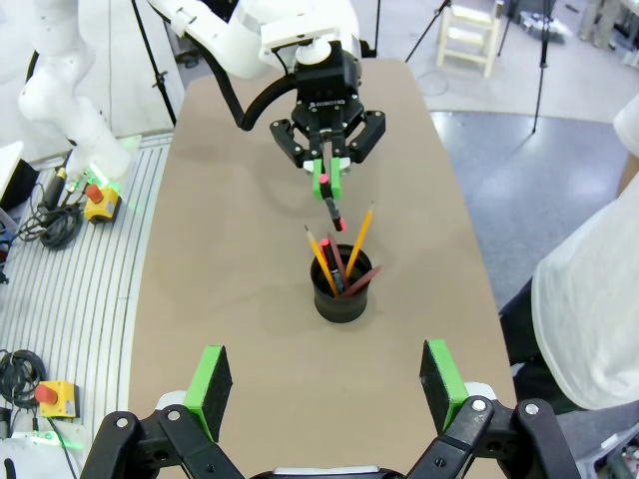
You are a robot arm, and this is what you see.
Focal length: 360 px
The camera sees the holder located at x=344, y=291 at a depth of 47 cm.
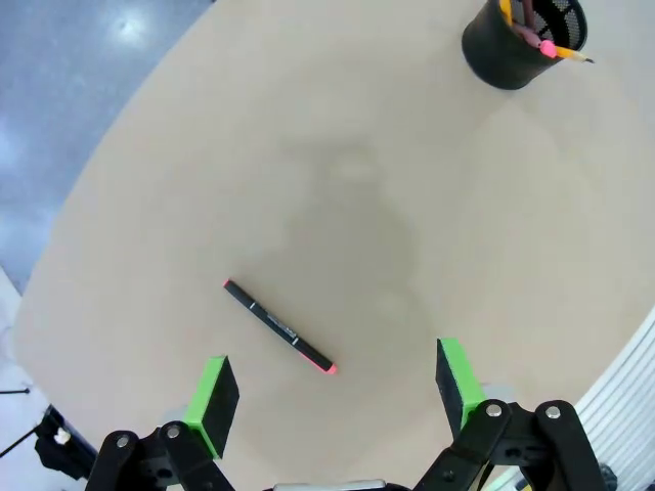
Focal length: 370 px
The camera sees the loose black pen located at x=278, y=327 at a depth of 34 cm.
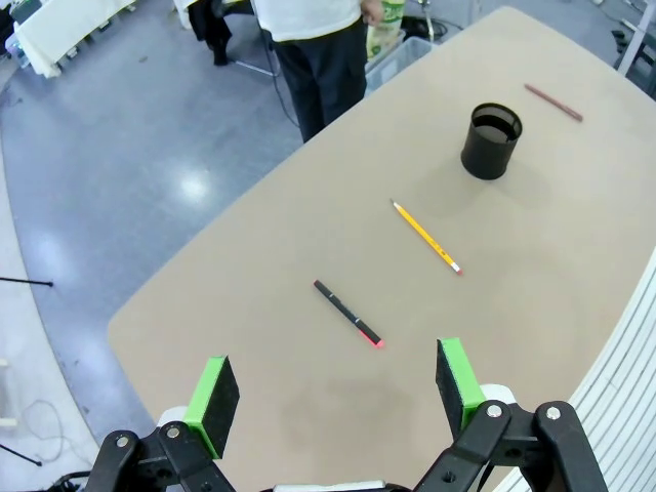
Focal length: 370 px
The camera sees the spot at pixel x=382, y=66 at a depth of 175 cm.
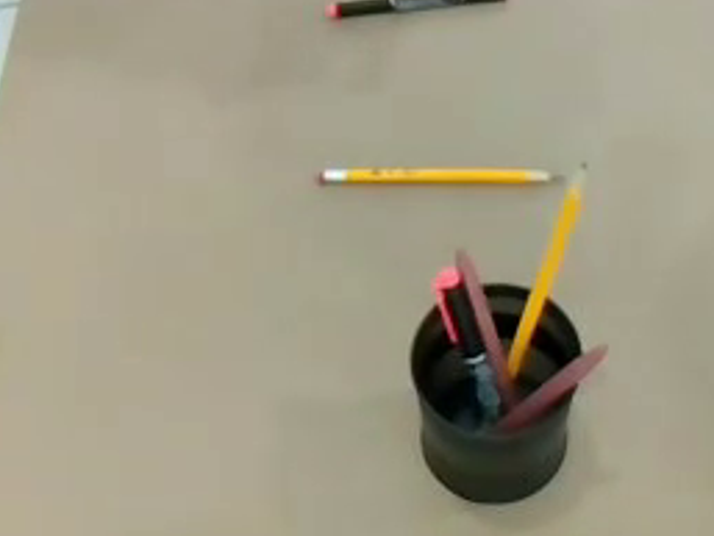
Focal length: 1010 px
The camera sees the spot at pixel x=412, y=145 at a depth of 67 cm.
